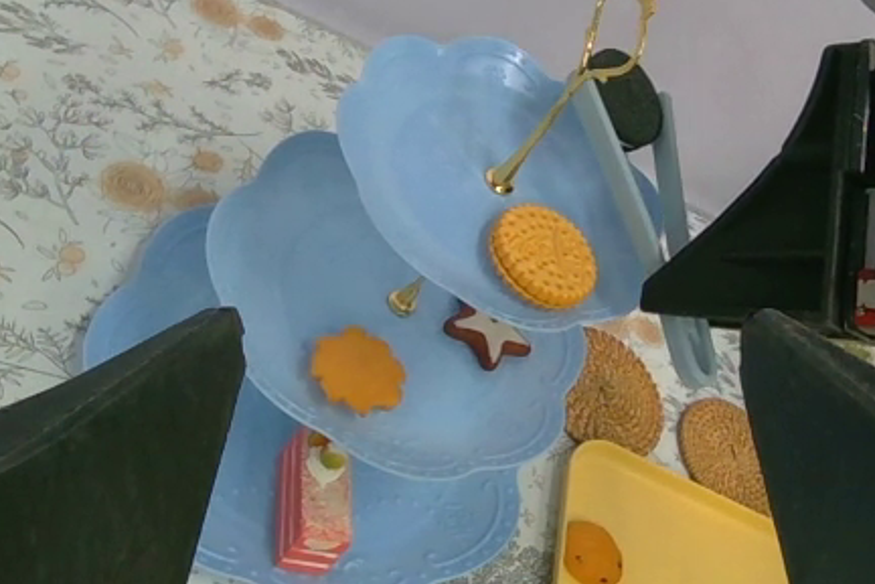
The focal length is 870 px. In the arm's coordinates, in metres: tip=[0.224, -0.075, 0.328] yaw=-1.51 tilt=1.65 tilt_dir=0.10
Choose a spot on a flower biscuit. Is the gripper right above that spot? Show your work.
Flower biscuit: pixel (359, 370)
Spot straight below the gripper: below the picture
Gap right in the picture ≈ 0.045 m
Gap up in the picture ≈ 0.135 m
Picture right, in the arm's axes = (cos(yaw), sin(yaw)) = (cos(-1.51), sin(-1.51)) = (0.061, -0.998)
Picture up, in the arm's axes = (-sin(yaw), cos(yaw)) = (0.998, 0.061)
Move = gap right · picture right + gap up · picture up = 0.045 · (0.061, -0.998) + 0.135 · (0.998, 0.061) = (0.137, -0.037) m
Target = tip + move = (0.224, -0.075) + (0.137, -0.037) = (0.361, -0.112) m
Length of the move = √(0.137² + (-0.037)²) = 0.142 m
Lined up (within 0.02 m)? 0.142 ≥ 0.02, so no
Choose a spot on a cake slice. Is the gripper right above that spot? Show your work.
Cake slice: pixel (314, 495)
Spot straight below the gripper: below the picture
Gap right in the picture ≈ 0.056 m
Gap up in the picture ≈ 0.113 m
Picture right, in the arm's axes = (cos(yaw), sin(yaw)) = (cos(-1.51), sin(-1.51)) = (0.061, -0.998)
Picture up, in the arm's axes = (-sin(yaw), cos(yaw)) = (0.998, 0.061)
Move = gap right · picture right + gap up · picture up = 0.056 · (0.061, -0.998) + 0.113 · (0.998, 0.061) = (0.116, -0.049) m
Target = tip + move = (0.224, -0.075) + (0.116, -0.049) = (0.340, -0.124) m
Length of the move = √(0.116² + (-0.049)²) = 0.126 m
Lined up (within 0.02 m)? 0.126 ≥ 0.02, so no
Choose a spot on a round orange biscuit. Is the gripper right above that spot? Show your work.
Round orange biscuit: pixel (541, 256)
Spot straight below the gripper: below the picture
Gap right in the picture ≈ 0.083 m
Gap up in the picture ≈ 0.145 m
Picture right, in the arm's axes = (cos(yaw), sin(yaw)) = (cos(-1.51), sin(-1.51)) = (0.061, -0.998)
Picture up, in the arm's axes = (-sin(yaw), cos(yaw)) = (0.998, 0.061)
Move = gap right · picture right + gap up · picture up = 0.083 · (0.061, -0.998) + 0.145 · (0.998, 0.061) = (0.150, -0.074) m
Target = tip + move = (0.224, -0.075) + (0.150, -0.074) = (0.374, -0.149) m
Length of the move = √(0.150² + (-0.074)²) = 0.167 m
Lined up (within 0.02 m)? 0.167 ≥ 0.02, so no
